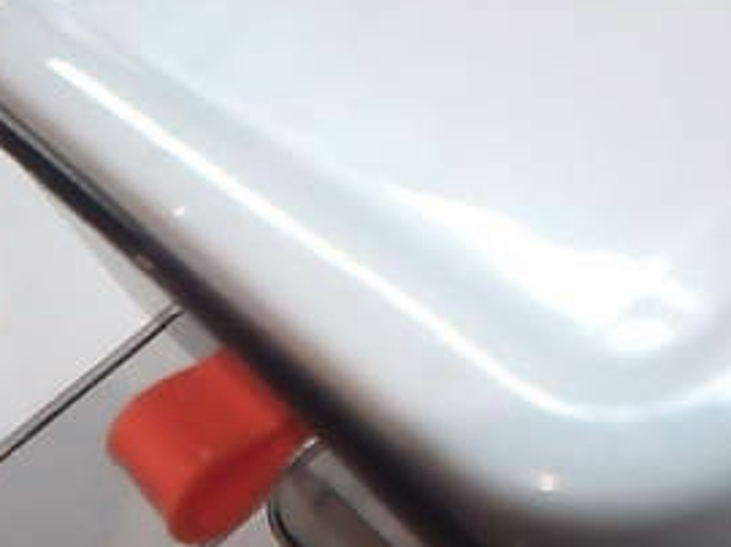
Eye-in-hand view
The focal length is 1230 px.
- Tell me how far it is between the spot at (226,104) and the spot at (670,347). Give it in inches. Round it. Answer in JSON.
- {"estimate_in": 2}
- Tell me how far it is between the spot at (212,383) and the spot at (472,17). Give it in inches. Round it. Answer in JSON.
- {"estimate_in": 2}
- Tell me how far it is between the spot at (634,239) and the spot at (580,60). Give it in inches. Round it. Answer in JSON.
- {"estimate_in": 1}
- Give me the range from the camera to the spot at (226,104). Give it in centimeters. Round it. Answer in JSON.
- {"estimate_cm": 12}
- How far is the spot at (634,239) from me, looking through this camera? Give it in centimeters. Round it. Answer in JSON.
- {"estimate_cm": 9}
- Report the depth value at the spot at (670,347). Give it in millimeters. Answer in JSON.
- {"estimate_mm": 80}
